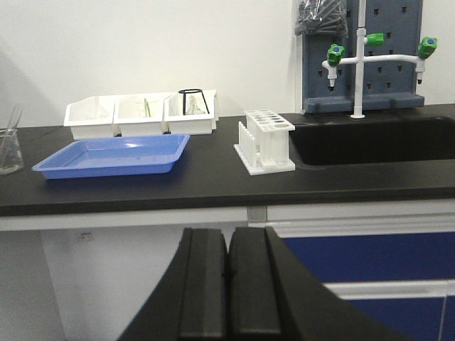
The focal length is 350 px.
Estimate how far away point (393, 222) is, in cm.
67.1
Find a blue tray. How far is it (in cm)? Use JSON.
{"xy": [130, 155], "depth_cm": 93.3}
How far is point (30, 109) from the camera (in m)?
1.392
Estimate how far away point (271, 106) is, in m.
1.336
